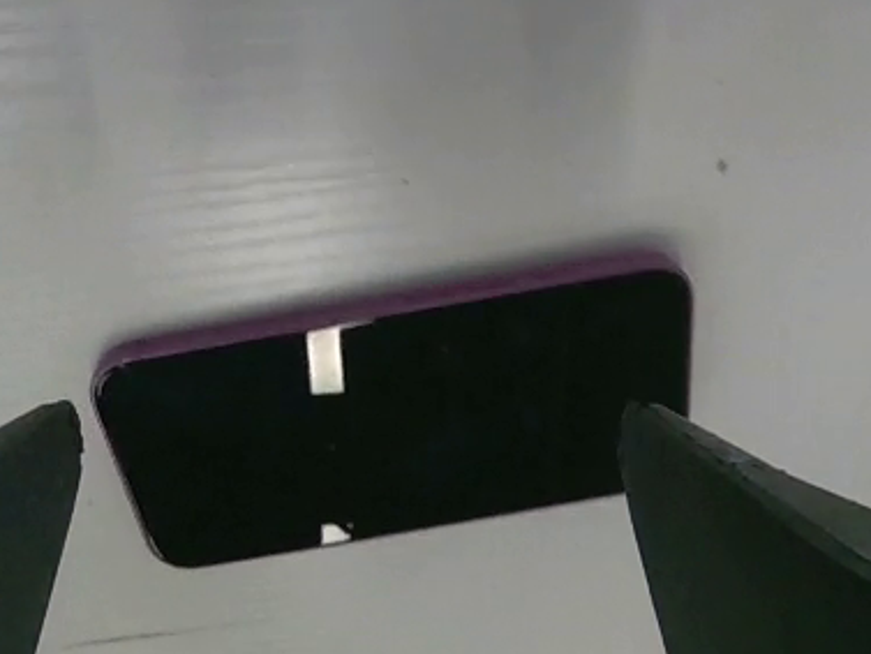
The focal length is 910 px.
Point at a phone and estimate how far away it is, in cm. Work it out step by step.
Pixel: (417, 407)
Edge pixels: (115, 461), (687, 361)
Apparent size = sqrt((687 - 115)^2 + (461 - 361)^2) = 581 px
True size ≈ 14.5 cm
Distance from the camera = focal length * true size / apparent size = 910 * 14.5 / 581 = 22.7 cm
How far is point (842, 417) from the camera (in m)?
0.253
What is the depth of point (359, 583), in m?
0.266
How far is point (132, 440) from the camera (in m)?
0.223
